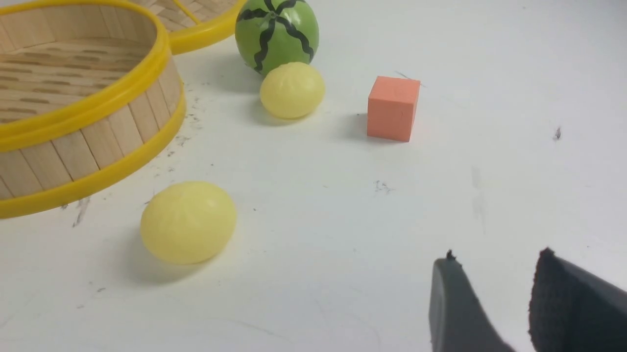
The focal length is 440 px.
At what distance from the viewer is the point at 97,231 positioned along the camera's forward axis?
292 mm

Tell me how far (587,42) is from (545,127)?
0.16m

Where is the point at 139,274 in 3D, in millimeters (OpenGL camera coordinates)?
(-109, -54, -266)

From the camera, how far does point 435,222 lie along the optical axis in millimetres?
284

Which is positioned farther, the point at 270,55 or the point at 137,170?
the point at 270,55

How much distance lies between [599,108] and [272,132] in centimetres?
26.7

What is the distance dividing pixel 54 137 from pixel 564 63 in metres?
0.42

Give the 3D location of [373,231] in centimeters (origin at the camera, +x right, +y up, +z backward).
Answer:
(3.2, -3.0, -28.1)

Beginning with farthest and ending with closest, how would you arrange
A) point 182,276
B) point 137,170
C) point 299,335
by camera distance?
1. point 137,170
2. point 182,276
3. point 299,335

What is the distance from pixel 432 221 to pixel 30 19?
0.41 meters

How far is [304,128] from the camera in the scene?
1.188 feet

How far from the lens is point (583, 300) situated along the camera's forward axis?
93mm

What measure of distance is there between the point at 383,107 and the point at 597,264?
6.65 inches

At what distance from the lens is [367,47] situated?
1.495ft

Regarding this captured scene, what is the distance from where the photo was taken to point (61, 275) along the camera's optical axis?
0.27 metres

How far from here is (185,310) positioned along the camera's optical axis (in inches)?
9.71

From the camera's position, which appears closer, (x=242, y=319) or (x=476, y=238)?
(x=242, y=319)

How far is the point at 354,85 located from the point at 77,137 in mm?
230

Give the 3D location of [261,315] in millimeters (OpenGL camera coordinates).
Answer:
(-33, -72, -243)

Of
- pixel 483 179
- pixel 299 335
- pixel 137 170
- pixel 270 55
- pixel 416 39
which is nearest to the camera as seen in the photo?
pixel 299 335

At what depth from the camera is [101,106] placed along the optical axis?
0.951ft

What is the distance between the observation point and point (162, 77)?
331 mm

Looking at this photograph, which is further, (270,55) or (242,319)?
(270,55)
